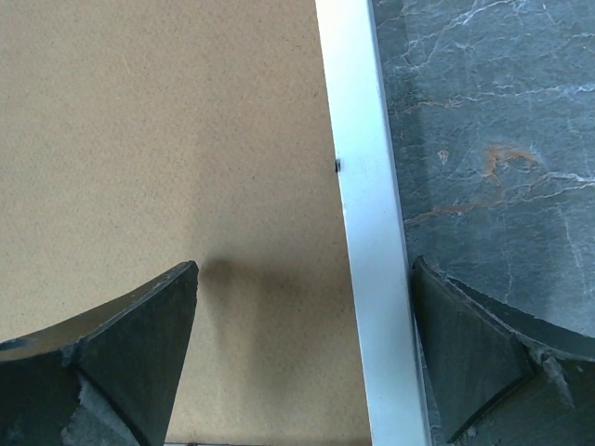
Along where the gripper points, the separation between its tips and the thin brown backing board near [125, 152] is 5.0 centimetres.
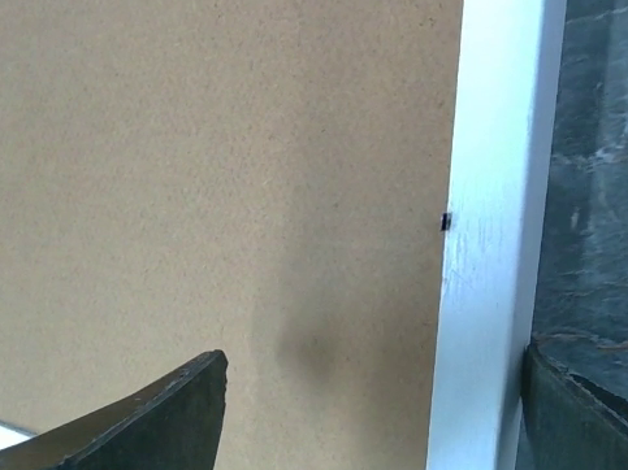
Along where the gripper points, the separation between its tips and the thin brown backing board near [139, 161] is 7.0 centimetres.
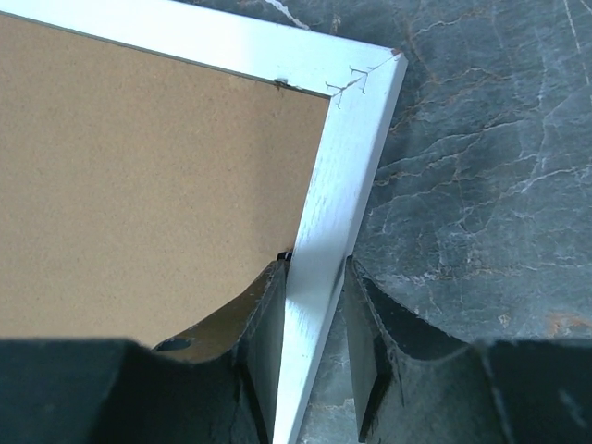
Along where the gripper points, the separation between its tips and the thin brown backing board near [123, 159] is 4.9 centimetres.
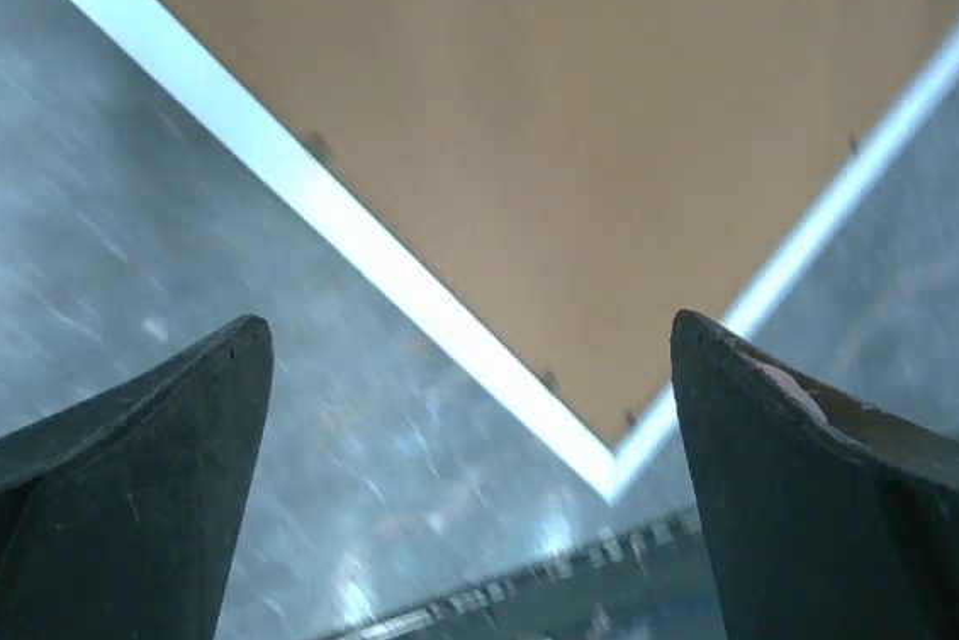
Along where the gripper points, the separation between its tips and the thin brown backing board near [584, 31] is 18.2 centimetres.
